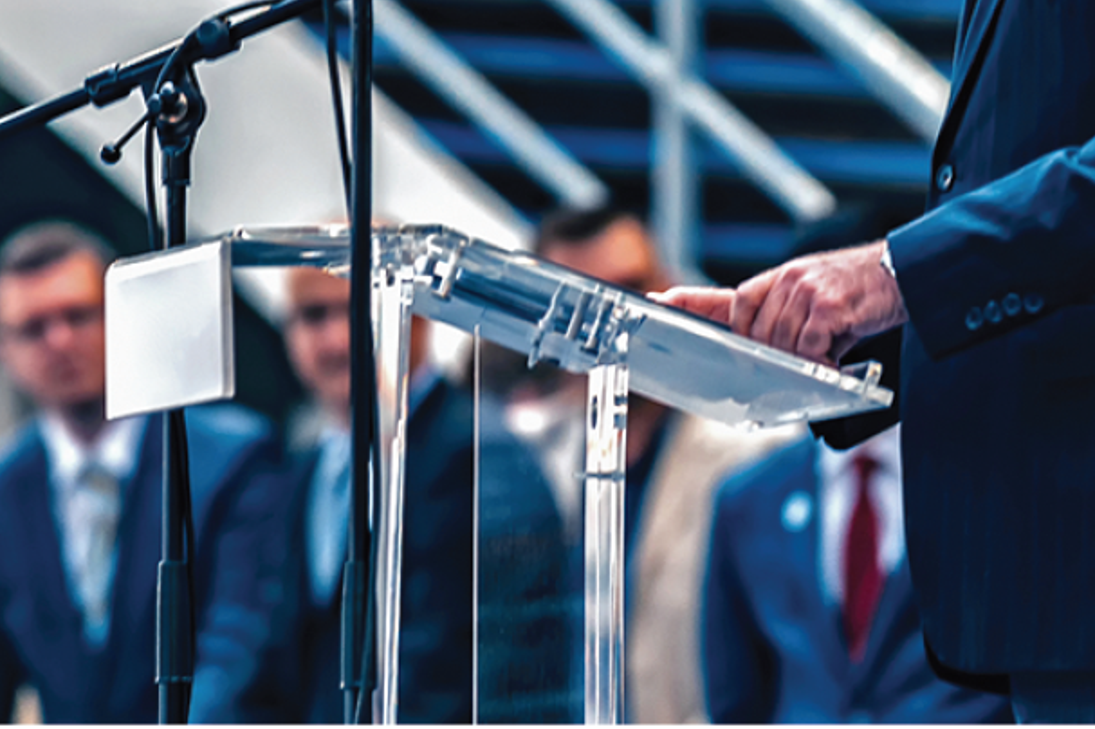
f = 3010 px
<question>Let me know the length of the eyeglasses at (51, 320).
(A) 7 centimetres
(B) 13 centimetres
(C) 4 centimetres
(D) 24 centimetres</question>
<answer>(B) 13 centimetres</answer>
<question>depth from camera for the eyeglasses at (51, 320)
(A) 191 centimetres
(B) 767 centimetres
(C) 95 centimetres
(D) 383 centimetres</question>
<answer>(D) 383 centimetres</answer>
